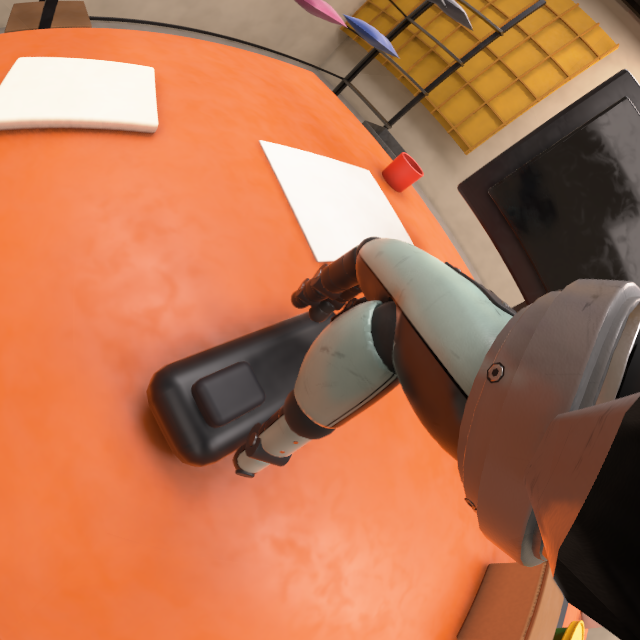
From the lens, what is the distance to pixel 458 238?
12.253 ft

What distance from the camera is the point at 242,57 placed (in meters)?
0.536

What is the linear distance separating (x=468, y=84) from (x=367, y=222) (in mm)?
3641

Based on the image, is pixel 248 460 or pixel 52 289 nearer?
pixel 248 460

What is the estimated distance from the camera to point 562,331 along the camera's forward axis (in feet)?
0.130

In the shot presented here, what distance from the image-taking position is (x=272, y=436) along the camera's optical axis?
12.1cm

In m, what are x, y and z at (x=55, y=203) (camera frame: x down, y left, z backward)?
(-0.101, 0.230, -0.192)

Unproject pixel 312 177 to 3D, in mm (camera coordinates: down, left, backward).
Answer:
(-217, 11, -446)

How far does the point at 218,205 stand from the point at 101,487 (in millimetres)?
284

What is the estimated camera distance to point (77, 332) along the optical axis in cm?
17.8

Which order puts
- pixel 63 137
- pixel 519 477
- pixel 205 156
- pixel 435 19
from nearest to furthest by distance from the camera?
pixel 519 477 → pixel 63 137 → pixel 205 156 → pixel 435 19

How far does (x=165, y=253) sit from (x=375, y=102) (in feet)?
15.051

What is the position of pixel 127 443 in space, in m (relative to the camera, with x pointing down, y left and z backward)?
(0.083, 0.129, -0.172)

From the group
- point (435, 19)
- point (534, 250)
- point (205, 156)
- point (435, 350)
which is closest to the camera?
point (435, 350)

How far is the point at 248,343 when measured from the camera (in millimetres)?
212

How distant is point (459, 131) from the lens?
2.953m

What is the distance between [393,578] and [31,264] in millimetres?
436

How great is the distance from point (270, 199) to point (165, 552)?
0.376m

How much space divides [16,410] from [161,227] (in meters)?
0.198

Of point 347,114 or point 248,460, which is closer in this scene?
point 248,460

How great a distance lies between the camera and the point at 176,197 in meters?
0.280

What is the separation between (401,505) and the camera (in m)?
0.293

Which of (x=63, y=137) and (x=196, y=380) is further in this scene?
(x=63, y=137)
